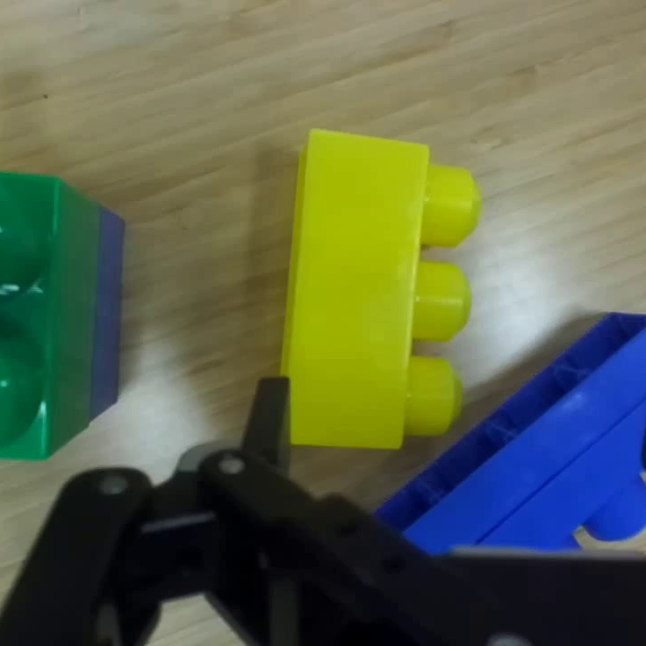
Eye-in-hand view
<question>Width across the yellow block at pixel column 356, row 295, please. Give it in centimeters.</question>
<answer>approx. 5.5 cm</answer>
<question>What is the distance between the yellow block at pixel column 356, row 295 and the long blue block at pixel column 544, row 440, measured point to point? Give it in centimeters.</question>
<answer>approx. 7.1 cm</answer>
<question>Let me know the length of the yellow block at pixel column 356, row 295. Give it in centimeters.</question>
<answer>approx. 9.0 cm</answer>
